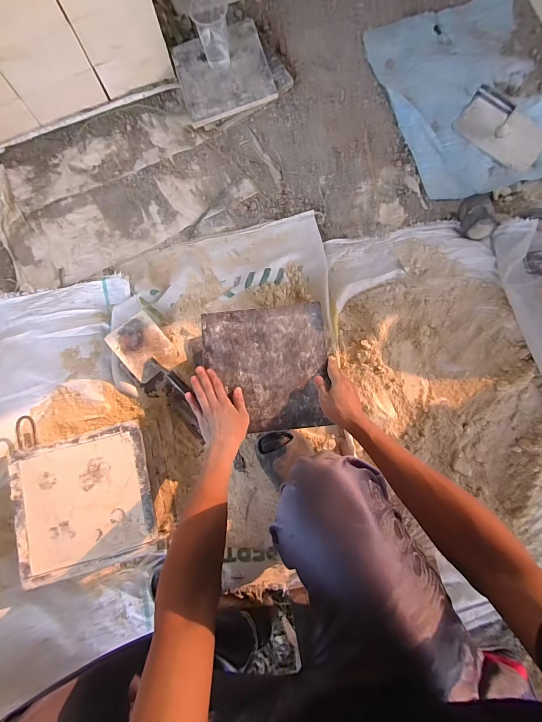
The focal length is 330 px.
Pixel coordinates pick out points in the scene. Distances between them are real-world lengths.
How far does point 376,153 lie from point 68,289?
2.813ft

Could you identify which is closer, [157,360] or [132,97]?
[157,360]

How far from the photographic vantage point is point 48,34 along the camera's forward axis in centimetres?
76.4

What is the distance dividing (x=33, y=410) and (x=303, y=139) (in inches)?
37.44

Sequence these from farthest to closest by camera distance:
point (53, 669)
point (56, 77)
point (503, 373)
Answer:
point (56, 77) → point (503, 373) → point (53, 669)

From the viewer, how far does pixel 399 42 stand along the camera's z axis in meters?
0.91

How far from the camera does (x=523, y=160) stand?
0.84m

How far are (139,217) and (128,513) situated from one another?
72.0cm

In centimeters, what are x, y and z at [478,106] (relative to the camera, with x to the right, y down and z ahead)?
(53.9, -66.2, 85.3)

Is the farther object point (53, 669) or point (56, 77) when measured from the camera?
point (56, 77)

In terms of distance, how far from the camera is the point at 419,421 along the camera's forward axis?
73.3 cm

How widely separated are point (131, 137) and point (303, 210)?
1.797 ft

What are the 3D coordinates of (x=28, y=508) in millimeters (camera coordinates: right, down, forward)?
(-434, 264, 587)

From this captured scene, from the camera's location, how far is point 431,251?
2.639ft

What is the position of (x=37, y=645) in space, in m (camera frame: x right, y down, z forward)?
(-0.432, 0.526, 0.607)

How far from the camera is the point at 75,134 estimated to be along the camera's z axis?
0.93 meters

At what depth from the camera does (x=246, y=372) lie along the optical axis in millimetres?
653

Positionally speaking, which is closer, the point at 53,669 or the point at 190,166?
the point at 53,669

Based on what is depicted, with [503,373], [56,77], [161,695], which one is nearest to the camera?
[161,695]

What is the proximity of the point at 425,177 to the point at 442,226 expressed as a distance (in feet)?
0.48

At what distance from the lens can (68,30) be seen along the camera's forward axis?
0.77 m

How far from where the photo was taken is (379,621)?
286 millimetres

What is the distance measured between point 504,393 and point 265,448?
546 mm
